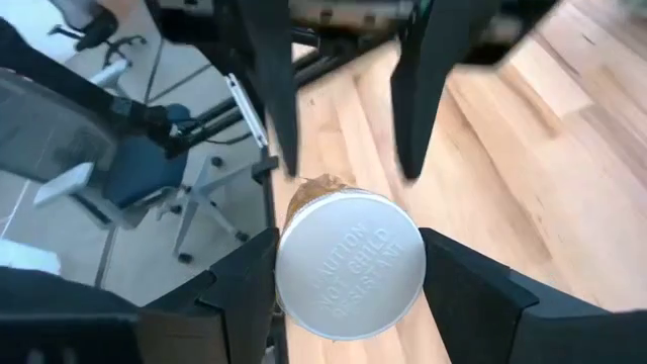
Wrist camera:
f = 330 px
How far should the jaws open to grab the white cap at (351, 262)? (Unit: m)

Close to 0.042 meters.

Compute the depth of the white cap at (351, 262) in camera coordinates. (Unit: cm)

Estimated at 9.0 centimeters.

